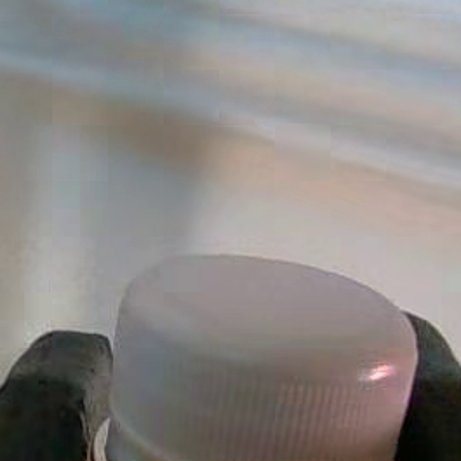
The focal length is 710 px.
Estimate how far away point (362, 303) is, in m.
0.072
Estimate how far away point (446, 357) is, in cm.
8.2
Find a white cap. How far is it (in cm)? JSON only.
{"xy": [265, 373], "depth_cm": 6.0}
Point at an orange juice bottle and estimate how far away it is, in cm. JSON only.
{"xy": [246, 446], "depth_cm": 6.1}
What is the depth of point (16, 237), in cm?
36.3
